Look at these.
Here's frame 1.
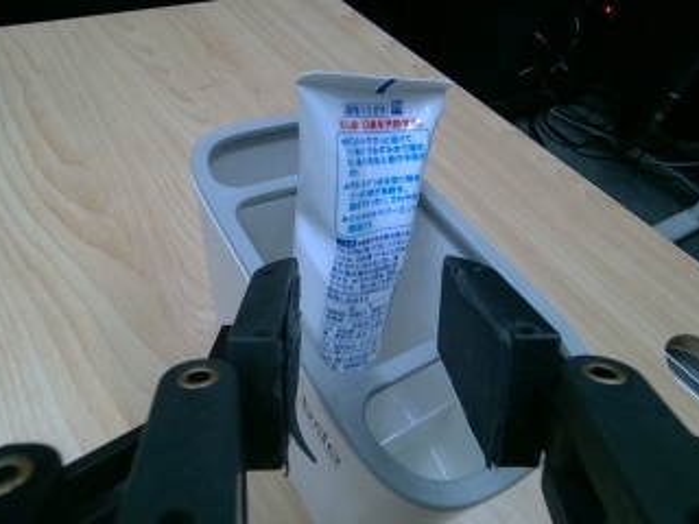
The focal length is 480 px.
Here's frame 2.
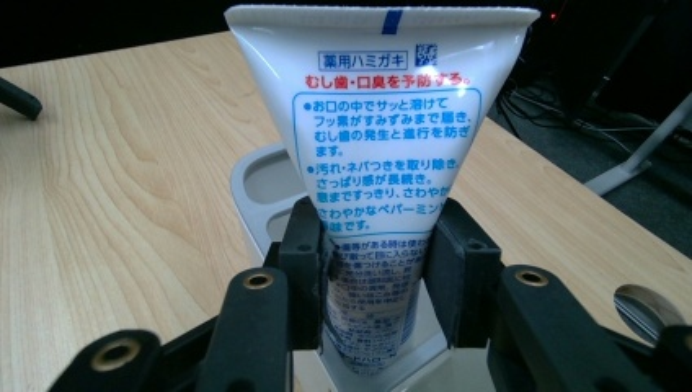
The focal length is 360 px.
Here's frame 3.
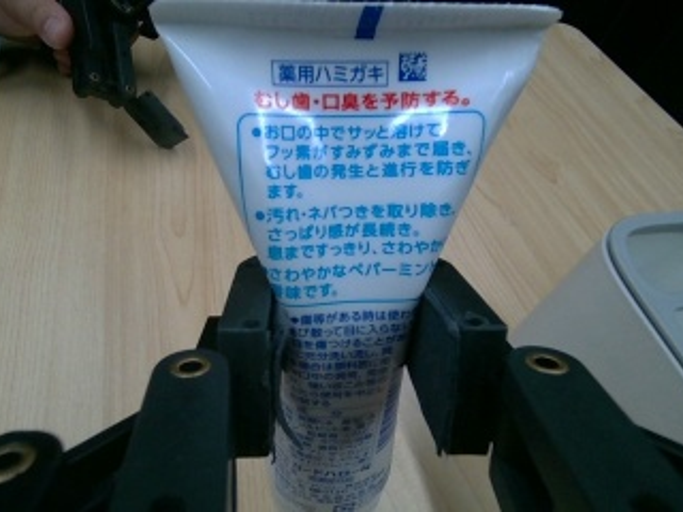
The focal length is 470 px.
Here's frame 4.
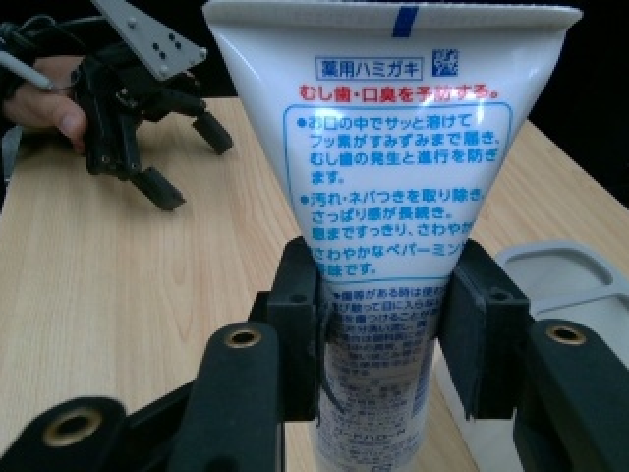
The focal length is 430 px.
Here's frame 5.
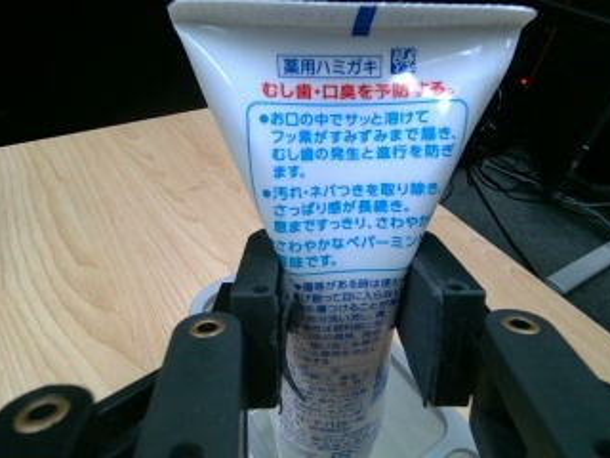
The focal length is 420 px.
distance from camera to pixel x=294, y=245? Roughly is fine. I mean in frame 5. 8 cm
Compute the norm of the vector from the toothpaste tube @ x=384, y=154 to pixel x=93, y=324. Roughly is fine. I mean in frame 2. 23 cm
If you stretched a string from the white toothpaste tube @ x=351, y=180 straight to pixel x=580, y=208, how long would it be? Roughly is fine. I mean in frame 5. 185 cm
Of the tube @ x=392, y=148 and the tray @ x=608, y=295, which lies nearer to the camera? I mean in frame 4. the tube
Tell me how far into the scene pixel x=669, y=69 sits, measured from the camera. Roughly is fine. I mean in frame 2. 144 cm
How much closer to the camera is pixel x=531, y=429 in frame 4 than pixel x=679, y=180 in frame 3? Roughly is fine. 34 cm
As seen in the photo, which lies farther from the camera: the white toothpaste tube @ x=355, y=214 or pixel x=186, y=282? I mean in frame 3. pixel x=186, y=282
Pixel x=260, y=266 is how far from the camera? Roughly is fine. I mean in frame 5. 8 cm
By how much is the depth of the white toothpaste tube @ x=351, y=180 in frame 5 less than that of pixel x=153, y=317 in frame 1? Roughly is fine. 17 cm
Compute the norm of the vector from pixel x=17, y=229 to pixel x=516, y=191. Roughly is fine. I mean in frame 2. 41 cm
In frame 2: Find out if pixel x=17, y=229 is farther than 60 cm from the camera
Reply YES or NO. NO
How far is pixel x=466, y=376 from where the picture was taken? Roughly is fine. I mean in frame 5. 8 cm
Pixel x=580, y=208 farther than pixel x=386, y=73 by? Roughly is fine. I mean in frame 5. 152 cm
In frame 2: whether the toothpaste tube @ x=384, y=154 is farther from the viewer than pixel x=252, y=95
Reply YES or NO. NO
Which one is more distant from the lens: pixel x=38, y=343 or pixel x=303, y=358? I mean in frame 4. pixel x=38, y=343
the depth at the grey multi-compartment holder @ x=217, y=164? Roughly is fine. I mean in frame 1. 17 cm
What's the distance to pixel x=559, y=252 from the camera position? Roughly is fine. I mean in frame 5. 139 cm
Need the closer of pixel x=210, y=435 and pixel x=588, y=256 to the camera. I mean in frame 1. pixel x=210, y=435
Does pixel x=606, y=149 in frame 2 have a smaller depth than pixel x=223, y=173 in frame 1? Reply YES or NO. NO
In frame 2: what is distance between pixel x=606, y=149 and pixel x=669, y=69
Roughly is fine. 40 cm
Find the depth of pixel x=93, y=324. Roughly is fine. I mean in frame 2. 22 cm
